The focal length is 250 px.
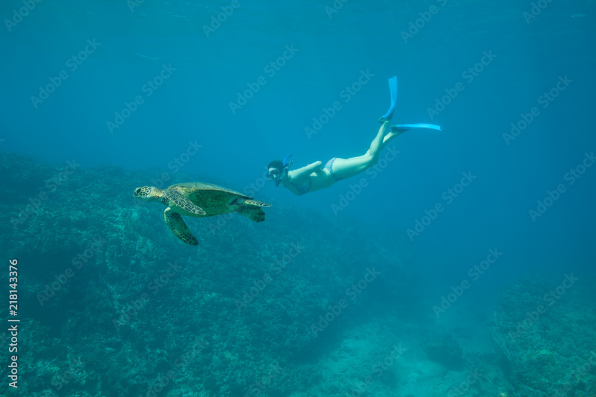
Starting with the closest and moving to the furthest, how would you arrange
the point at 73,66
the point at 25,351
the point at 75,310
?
the point at 25,351 < the point at 75,310 < the point at 73,66

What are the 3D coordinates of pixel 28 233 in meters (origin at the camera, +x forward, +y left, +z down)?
(7.86, 8.49, 1.09)

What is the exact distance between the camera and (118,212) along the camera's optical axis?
30.9 feet

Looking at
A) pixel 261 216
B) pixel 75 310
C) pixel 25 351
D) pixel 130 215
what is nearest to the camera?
pixel 261 216

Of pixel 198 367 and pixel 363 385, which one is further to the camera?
pixel 363 385

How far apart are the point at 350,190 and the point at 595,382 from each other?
45.7 metres

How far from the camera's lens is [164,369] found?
280 inches

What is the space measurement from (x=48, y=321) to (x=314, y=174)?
882cm

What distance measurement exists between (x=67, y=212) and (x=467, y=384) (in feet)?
55.0

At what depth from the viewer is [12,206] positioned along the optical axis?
8.91 meters

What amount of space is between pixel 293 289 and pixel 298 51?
2980 centimetres

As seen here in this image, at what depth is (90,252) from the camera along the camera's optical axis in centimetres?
798

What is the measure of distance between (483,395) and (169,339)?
11464 mm

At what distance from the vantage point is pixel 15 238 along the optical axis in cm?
767

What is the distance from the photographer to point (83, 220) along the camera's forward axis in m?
8.84

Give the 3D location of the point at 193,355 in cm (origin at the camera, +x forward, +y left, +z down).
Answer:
(762, 320, 479)

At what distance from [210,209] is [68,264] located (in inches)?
267

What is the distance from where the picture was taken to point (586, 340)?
963 centimetres

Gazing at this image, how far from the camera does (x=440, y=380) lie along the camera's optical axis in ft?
34.8

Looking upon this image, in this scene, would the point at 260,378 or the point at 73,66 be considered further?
the point at 73,66

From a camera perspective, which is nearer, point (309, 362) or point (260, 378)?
point (260, 378)

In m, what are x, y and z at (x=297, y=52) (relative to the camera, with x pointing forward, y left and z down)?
(31.50, 0.11, -18.43)

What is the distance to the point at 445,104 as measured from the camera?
2048 inches
